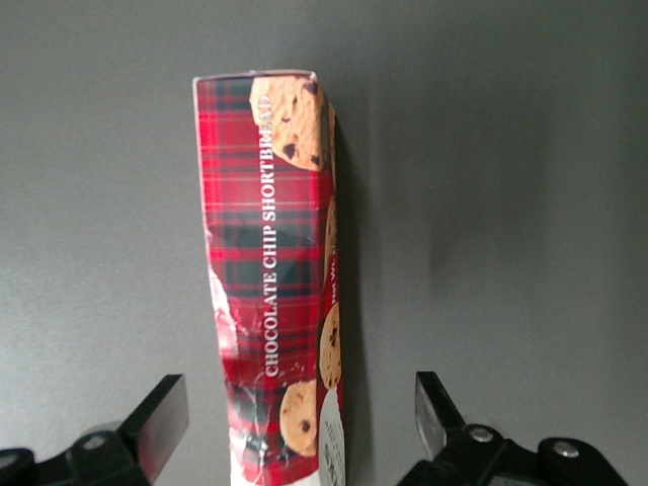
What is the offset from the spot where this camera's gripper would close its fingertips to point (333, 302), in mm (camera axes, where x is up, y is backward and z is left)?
(29, -11, -15)

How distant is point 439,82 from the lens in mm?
196

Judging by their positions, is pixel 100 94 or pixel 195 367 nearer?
pixel 100 94

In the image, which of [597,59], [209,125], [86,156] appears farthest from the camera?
[86,156]

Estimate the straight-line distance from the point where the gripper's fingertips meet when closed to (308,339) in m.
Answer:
0.036

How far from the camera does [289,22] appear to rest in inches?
7.65

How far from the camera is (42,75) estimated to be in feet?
0.669

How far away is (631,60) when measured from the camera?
190 millimetres

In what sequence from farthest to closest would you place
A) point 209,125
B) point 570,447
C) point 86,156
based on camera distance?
point 86,156 → point 209,125 → point 570,447

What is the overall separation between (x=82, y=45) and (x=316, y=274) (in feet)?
0.593

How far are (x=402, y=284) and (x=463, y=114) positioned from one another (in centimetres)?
9.3

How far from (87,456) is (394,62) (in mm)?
198

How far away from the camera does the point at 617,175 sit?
199mm

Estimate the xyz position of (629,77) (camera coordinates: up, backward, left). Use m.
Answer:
(0.083, -0.191, -0.147)

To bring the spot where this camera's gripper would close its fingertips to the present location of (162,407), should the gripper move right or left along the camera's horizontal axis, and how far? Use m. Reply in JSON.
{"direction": "left", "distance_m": 0.041}

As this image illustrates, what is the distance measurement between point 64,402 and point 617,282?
0.324 metres

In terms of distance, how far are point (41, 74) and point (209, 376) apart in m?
0.186

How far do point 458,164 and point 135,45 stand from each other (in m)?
0.177

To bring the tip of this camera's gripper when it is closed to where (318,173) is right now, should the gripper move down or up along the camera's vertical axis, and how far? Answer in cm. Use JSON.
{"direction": "up", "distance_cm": 7.6}

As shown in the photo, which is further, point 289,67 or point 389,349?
point 389,349

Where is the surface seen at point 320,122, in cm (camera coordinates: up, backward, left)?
(4.1, -12.8, 0.2)

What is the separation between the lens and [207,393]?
0.231 metres

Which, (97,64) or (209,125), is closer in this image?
(209,125)

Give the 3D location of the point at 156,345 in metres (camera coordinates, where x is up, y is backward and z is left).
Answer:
(-0.057, -0.227, 0.099)

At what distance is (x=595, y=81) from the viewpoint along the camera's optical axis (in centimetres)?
19.2

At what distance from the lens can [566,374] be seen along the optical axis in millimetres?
218

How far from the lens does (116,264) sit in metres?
0.220
